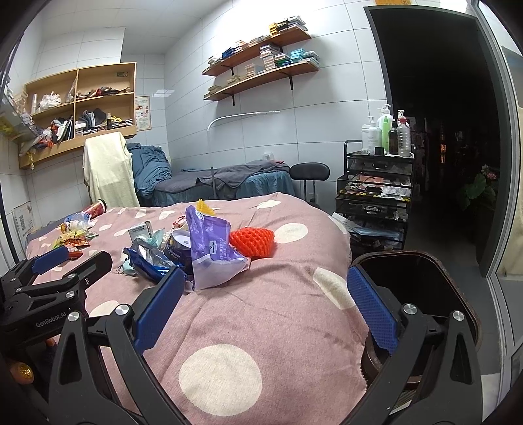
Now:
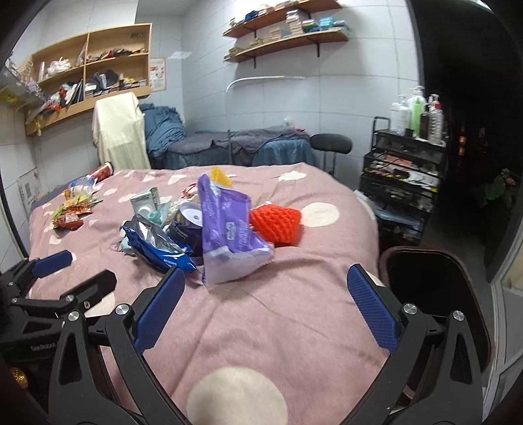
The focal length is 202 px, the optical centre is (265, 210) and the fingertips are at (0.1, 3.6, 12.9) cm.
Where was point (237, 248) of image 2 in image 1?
[219, 259]
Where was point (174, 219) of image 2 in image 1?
[168, 243]
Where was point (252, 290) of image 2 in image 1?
[231, 290]
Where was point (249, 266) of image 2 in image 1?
[228, 272]
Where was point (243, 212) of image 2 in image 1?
[224, 234]
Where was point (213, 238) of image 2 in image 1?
[198, 249]
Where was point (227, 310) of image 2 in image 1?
[211, 304]
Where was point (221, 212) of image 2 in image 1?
[204, 232]
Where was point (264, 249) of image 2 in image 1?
[240, 259]
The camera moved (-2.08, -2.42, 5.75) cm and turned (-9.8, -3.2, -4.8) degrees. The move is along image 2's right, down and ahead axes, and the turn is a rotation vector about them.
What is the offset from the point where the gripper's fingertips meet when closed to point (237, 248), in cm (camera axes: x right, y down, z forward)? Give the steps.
Same point in image 1: (219, 259)
Lens distortion: small
With the camera's turn undone = (219, 259) rotated by (9.8, 3.2, 4.8) degrees = (229, 220)
Disparity in y = 220 - 248 = -28 px
Pixels from centre = 220 - 210 = 10 px
Depth = (focal length · move down - pixels from centre · move ahead) / disparity = (202 · (-2.42) - 10 · 5.75) / (-28) = (-488.84 - 57.5) / (-28) = -546.34 / (-28) = 19.5 cm
Right of the camera = (x - centre x) · depth / focal length = (237 - 265) · 19.5 / 202 = -2.7 cm
Down from the camera = (y - centre y) · depth / focal length = (248 - 210) · 19.5 / 202 = 3.7 cm
From the fingertips = (right, down, depth) - fingertips = (-2.7, 3.7, 19.5) - (0.1, 3.6, 12.9) = (-2.8, 0.1, 6.6) cm
Would the fingertips close on that exact spot? no
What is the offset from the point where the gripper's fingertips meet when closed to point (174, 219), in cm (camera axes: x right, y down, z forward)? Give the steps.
Same point in image 1: (168, 243)
Lens distortion: too large to triangulate
Depth ≈ 27.0 cm
Right of the camera ≈ -13.1 cm
Down from the camera ≈ 1.2 cm
From the fingertips = (right, down, depth) - fingertips = (-13.1, 1.2, 27.0) - (0.1, 3.6, 12.9) = (-13.2, -2.4, 14.1) cm
Would the fingertips close on that exact spot? no
